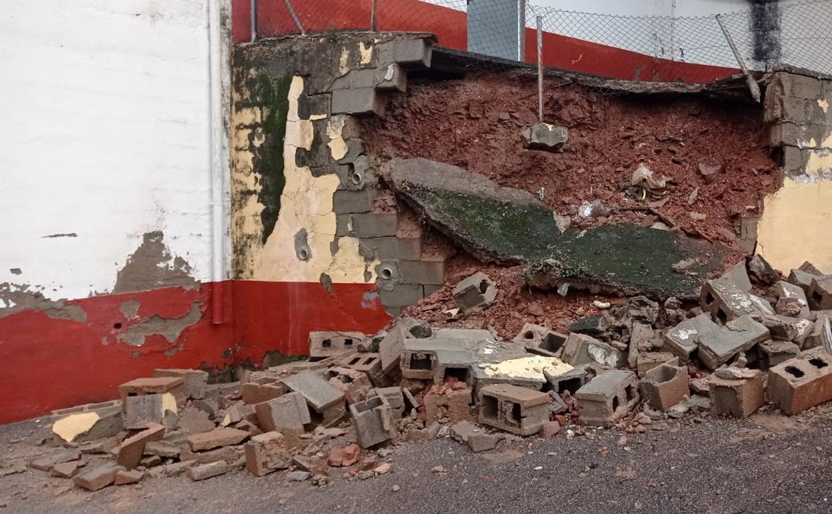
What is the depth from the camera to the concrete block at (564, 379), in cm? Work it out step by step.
Edges: (546, 381), (588, 378)
Physical size across the line of sight ≈ 33.7 cm
Size in pixels = √((588 − 546)² + (381 − 378)²) = 42 px
Focal length ≈ 640 px
Depth = focal length × physical size / size in pixels = 640 × 33.7 / 42 = 513.5 cm
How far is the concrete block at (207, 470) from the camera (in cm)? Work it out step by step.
Edges: (186, 474), (229, 465)
Physical size across the line of sight ≈ 32.9 cm
Size in pixels = √((229 − 186)² + (474 − 465)²) = 44 px
Depth = focal length × physical size / size in pixels = 640 × 32.9 / 44 = 478.5 cm
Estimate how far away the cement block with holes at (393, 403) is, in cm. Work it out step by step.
Edges: (375, 388), (401, 418)
Physical size across the line of sight ≈ 32.3 cm
Size in pixels = √((401 − 375)² + (418 − 388)²) = 40 px
Depth = focal length × physical size / size in pixels = 640 × 32.3 / 40 = 516.8 cm
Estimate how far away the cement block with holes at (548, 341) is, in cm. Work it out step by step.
Edges: (524, 345), (561, 353)
Physical size across the line of sight ≈ 34.1 cm
Size in pixels = √((561 − 524)² + (353 − 345)²) = 38 px
Depth = focal length × physical size / size in pixels = 640 × 34.1 / 38 = 574.3 cm
